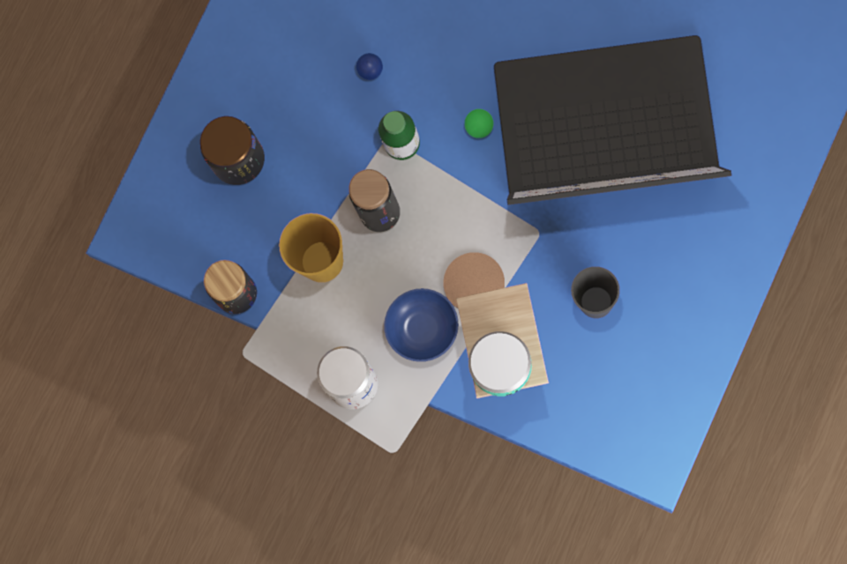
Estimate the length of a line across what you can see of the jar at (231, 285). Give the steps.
Actual size ≈ 6.1 cm
Edge pixels: (215, 302), (245, 271)
Apparent size = √((245 − 215)² + (302 − 271)²) = 43 px
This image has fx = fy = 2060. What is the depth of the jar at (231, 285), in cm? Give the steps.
Distance = focal length × actual size ÷ apparent size = 2060 × 6.1 ÷ 43 = 292.2 cm
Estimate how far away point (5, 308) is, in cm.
379.0
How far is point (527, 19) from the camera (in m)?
3.065
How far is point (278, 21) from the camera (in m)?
3.101
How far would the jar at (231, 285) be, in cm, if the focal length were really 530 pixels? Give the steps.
Distance = focal length × actual size ÷ apparent size = 530 × 6.1 ÷ 43 = 75.2 cm
